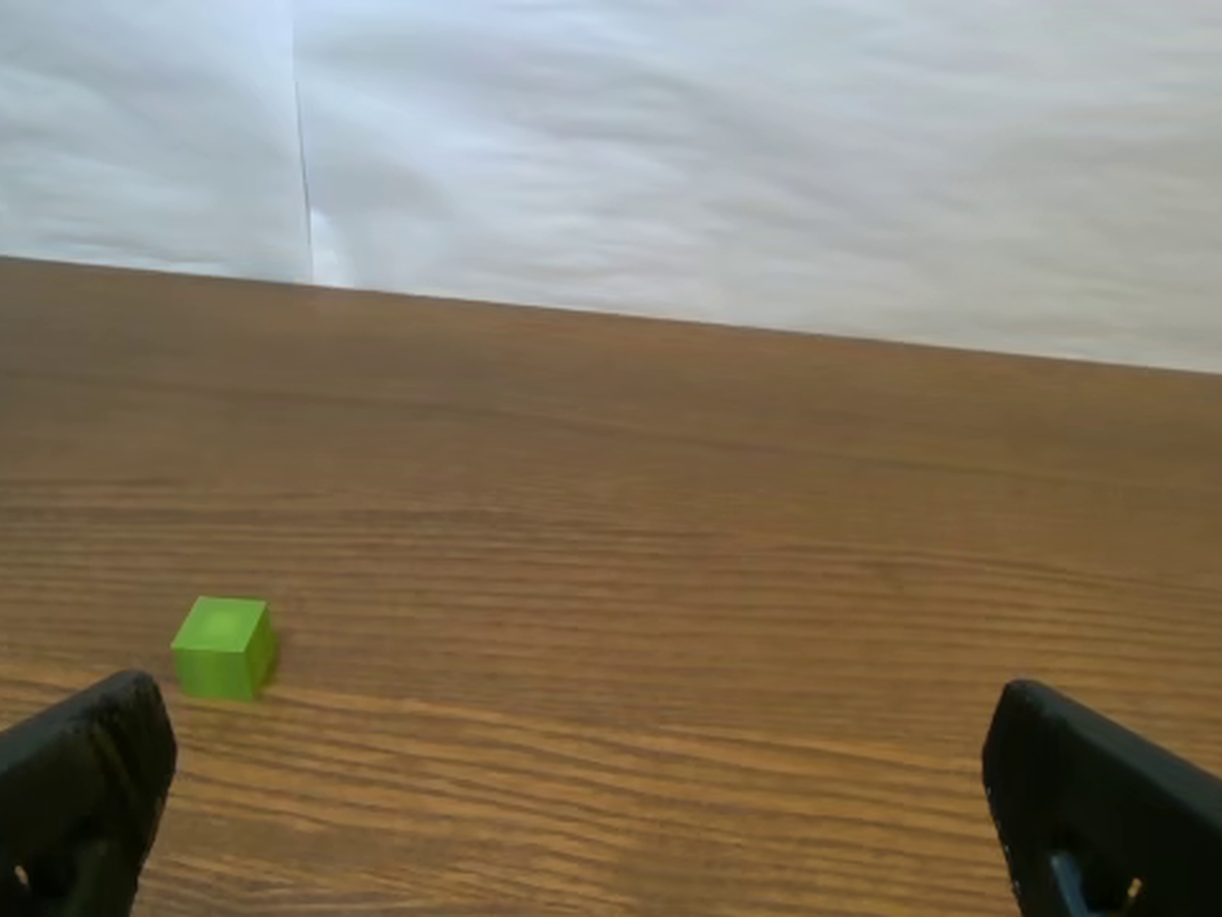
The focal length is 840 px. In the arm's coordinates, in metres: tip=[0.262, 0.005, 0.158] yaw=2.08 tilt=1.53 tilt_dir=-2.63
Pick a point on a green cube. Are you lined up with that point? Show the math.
Green cube: pixel (225, 645)
Where the gripper would land, going straight down: below the image
Gap right in the image ~ -0.118 m
Gap up in the image ~ 0.150 m
Image right, in the arm's axes = (cos(yaw), sin(yaw)) = (cos(2.08), sin(2.08)) = (-0.487, 0.873)
Image up, in the arm's axes = (-sin(yaw), cos(yaw)) = (-0.873, -0.487)
Move = gap right * image right + gap up * image up = -0.118 * (-0.487, 0.873) + 0.150 * (-0.873, -0.487) = (-0.073, -0.176) m
Target = tip + move = (0.262, 0.005) + (-0.073, -0.176) = (0.189, -0.171) m
Length of the move = sqrt((-0.073)**2 + (-0.176)**2) = 0.191 m
Lined up (within 0.02 m)? 0.191 >= 0.02, so no
